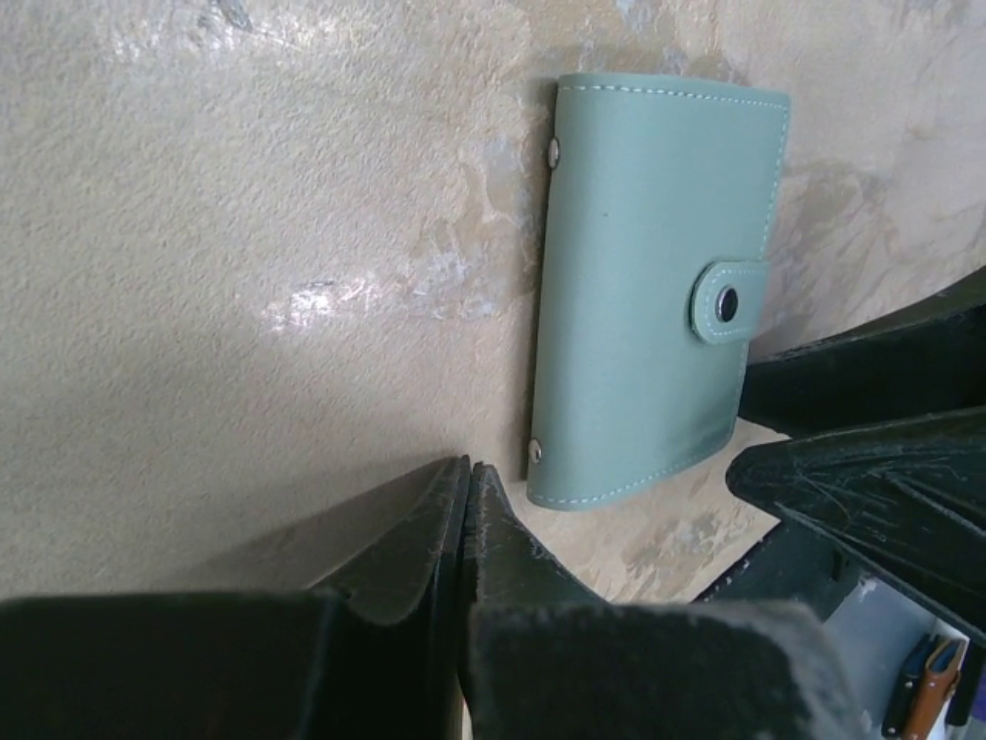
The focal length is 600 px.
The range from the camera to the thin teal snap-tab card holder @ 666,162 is 5.3 inches.
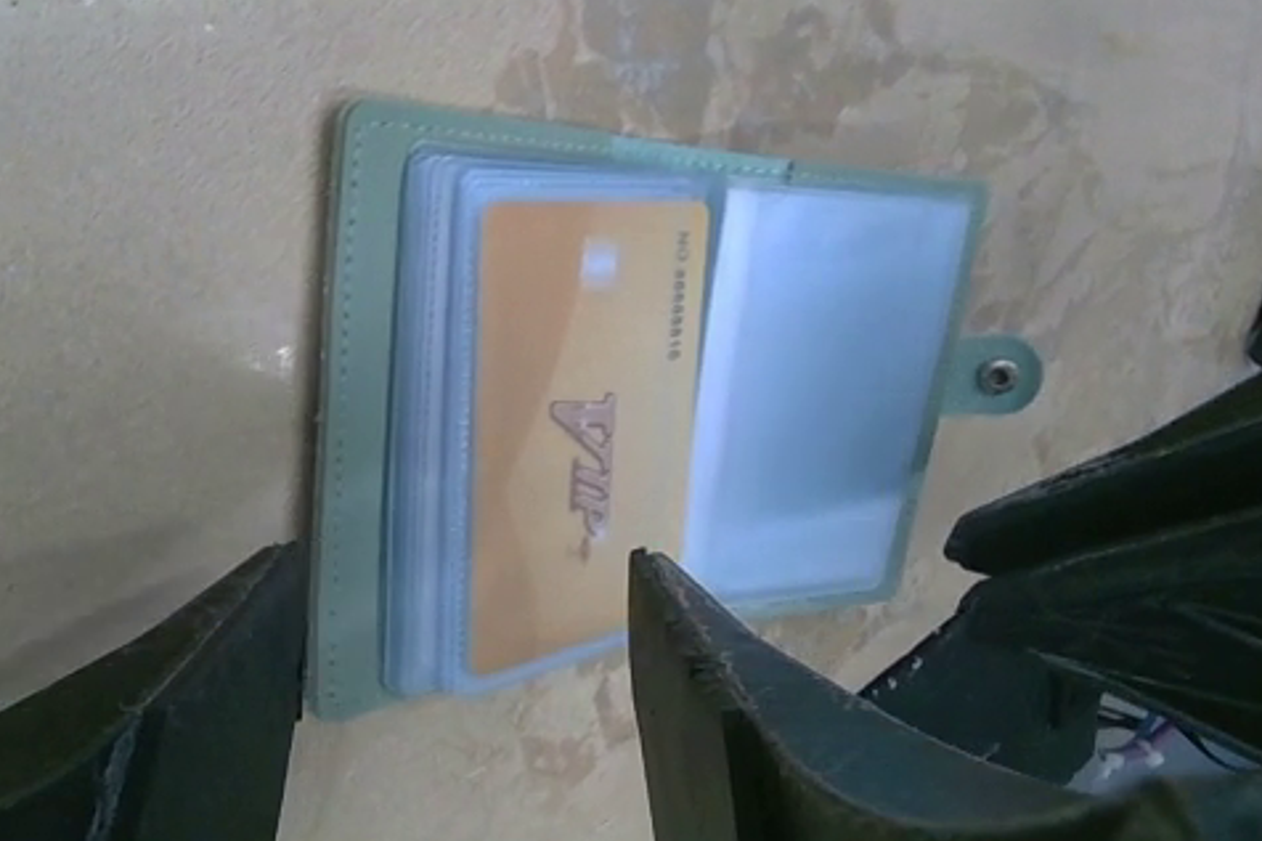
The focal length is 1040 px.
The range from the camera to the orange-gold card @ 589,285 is 7.2 inches.
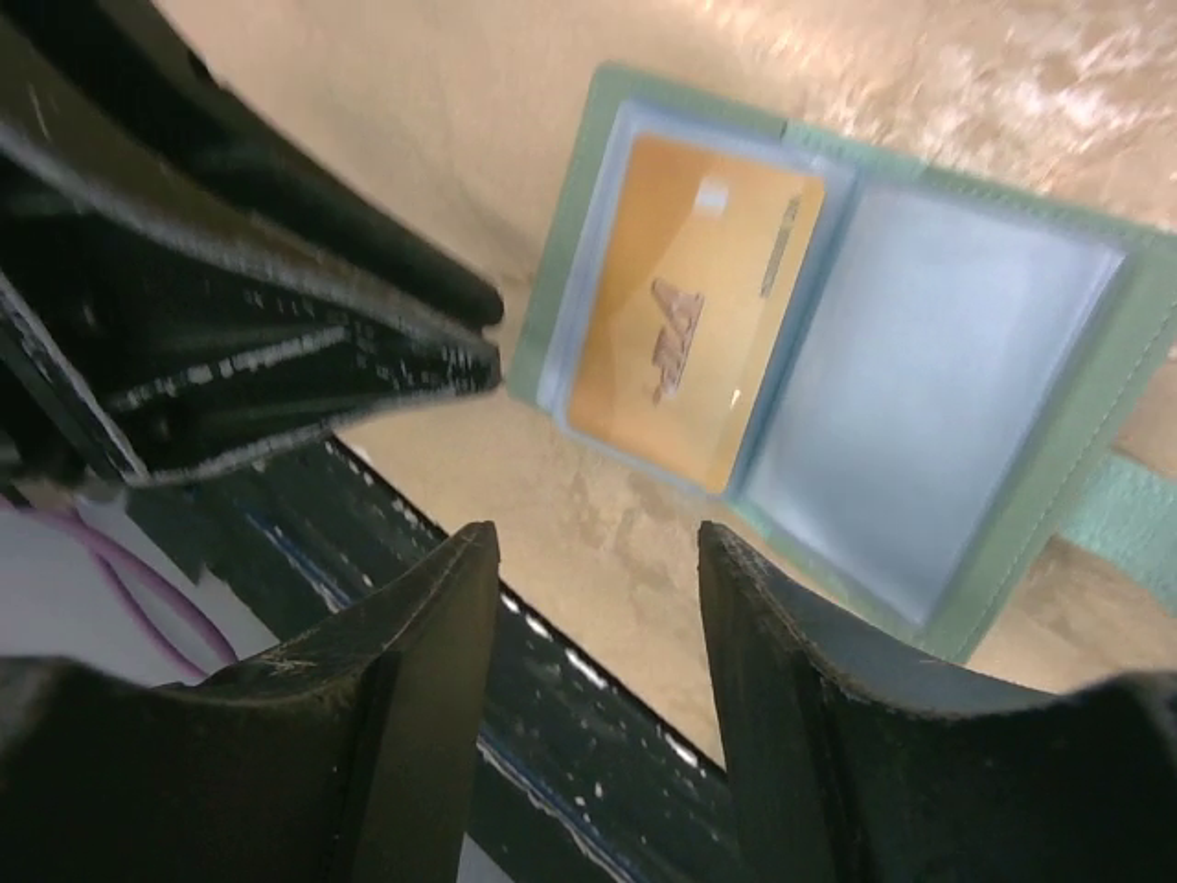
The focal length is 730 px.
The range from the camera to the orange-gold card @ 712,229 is 7.4 inches.
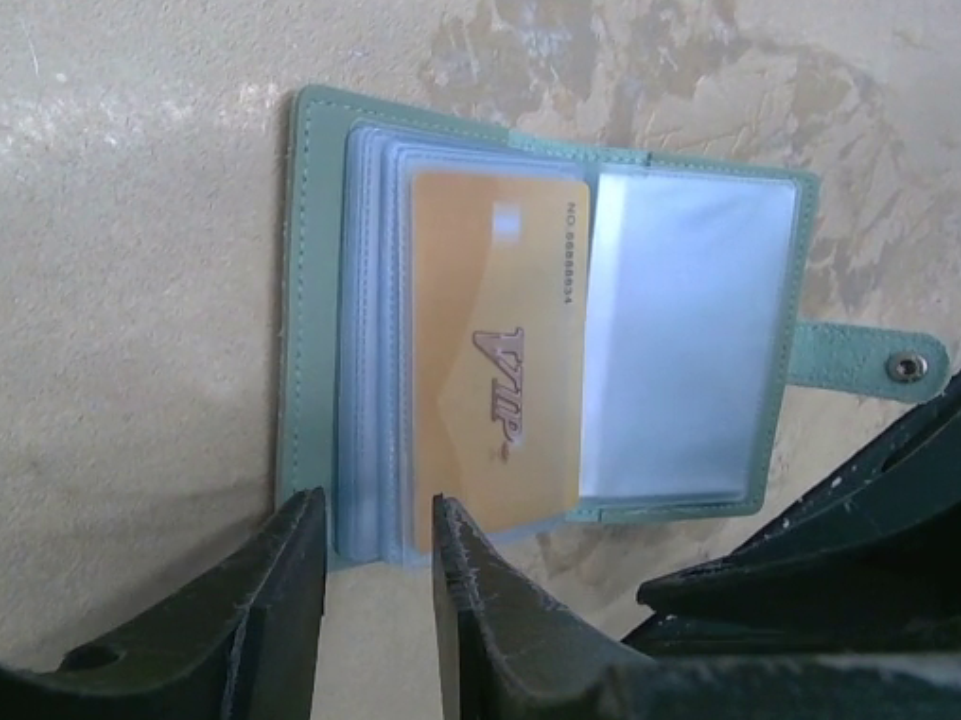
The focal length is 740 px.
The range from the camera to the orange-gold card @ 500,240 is 6.7 inches.
